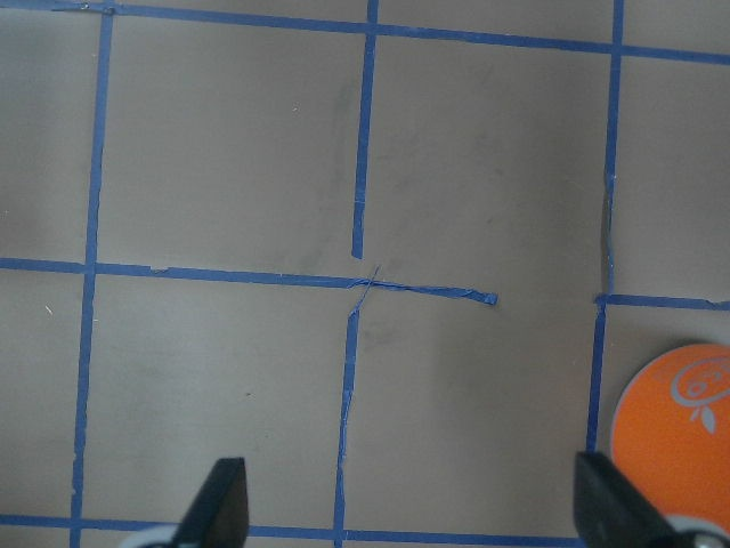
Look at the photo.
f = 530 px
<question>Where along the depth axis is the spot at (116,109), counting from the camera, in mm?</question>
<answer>approx. 483 millimetres</answer>
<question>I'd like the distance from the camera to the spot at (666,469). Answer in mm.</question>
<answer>approx. 421 millimetres</answer>
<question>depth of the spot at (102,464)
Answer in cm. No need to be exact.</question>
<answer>approx. 49 centimetres</answer>
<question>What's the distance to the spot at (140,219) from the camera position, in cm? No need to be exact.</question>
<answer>approx. 49 centimetres</answer>
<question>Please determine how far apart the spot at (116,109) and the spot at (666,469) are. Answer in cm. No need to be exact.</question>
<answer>approx. 56 centimetres</answer>
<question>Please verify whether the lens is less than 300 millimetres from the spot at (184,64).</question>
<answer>no</answer>
